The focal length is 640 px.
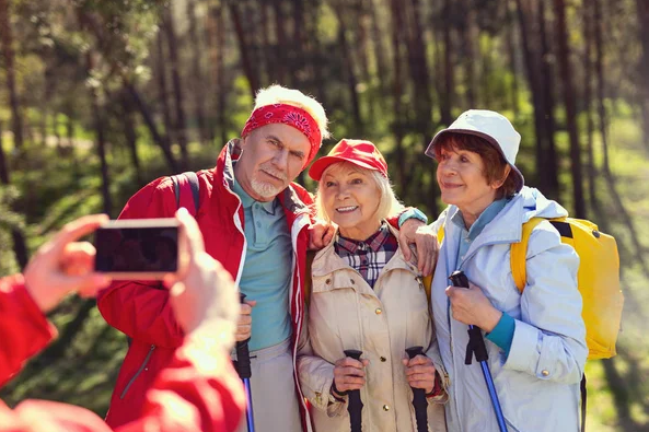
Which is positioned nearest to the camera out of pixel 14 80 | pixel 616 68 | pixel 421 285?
pixel 421 285

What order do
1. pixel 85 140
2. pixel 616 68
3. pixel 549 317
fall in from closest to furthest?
pixel 549 317 < pixel 616 68 < pixel 85 140

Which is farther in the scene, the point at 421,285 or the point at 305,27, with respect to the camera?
the point at 305,27

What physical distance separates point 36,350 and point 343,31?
77.5ft

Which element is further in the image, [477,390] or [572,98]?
[572,98]

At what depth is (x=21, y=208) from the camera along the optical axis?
21933mm

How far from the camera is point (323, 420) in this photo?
3401mm

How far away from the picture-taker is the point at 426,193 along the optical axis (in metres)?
14.6

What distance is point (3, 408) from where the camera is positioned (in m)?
1.24

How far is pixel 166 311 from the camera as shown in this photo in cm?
287

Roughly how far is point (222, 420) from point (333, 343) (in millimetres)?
1913

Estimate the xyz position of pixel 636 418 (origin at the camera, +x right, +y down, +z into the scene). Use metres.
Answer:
(3.57, 2.32, 7.29)

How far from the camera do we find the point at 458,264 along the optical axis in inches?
128

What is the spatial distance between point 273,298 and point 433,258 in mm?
863

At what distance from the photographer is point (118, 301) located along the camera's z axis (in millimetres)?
2970

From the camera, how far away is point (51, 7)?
13.1 metres

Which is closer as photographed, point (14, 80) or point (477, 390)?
point (477, 390)

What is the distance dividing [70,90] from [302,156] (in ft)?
68.7

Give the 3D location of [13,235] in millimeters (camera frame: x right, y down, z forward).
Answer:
(-6282, 398, 12915)

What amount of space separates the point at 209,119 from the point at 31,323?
88.4ft

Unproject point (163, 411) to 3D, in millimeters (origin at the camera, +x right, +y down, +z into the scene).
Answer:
(-343, 417, 1361)

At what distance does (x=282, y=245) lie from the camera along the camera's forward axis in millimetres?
3491

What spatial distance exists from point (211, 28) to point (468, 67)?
37.0 feet
